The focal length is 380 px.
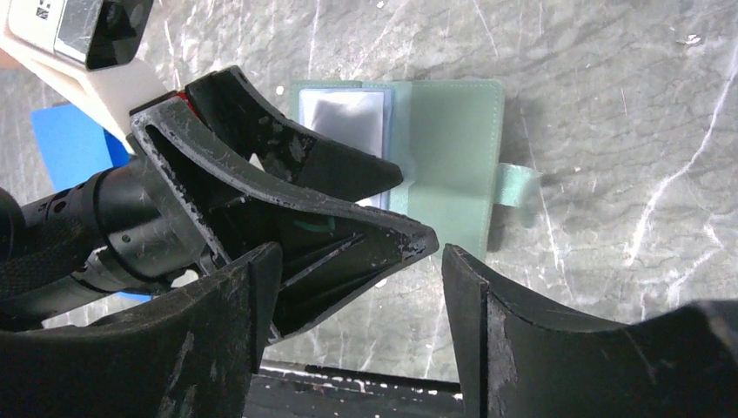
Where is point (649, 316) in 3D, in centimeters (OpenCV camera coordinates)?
(14.0, 5.6, 19.1)

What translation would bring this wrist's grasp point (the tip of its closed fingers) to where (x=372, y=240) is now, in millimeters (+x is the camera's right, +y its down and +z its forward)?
(4, -4, 11)

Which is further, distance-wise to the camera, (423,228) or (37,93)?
(37,93)

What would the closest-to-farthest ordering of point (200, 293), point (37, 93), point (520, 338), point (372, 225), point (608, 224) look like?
1. point (520, 338)
2. point (200, 293)
3. point (372, 225)
4. point (608, 224)
5. point (37, 93)

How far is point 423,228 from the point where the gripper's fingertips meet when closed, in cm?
3.2

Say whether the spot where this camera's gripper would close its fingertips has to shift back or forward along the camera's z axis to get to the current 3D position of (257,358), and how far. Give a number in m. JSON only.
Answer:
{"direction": "back", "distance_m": 0.031}

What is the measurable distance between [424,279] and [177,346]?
19.4 cm

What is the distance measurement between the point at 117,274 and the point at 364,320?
165 mm

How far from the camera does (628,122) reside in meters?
0.18

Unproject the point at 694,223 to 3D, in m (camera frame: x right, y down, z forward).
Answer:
(0.150, 0.008, 0.176)

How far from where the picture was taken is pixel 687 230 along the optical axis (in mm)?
178

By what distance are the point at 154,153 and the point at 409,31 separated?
6.59 inches

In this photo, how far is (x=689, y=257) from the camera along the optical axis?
0.18 m

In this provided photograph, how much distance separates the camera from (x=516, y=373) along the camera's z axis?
0.232ft

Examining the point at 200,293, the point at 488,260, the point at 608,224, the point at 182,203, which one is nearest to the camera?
the point at 200,293

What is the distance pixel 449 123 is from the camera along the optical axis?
8.74 inches

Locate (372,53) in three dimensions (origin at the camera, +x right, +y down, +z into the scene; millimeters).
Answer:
(-2, -99, 242)

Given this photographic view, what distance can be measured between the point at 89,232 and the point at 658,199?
265 mm

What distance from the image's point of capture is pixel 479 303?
95mm

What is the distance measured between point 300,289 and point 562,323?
0.11 metres

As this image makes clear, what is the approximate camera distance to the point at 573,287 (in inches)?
8.13

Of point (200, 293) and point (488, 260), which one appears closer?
point (200, 293)

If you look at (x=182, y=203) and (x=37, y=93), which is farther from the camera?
(x=37, y=93)

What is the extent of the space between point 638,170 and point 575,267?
5.9cm

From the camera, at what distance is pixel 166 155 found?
0.401 ft

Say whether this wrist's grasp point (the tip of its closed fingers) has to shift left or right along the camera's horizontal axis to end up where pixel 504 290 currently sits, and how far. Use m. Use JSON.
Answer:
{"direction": "right", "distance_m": 0.038}

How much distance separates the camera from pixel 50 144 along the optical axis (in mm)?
443
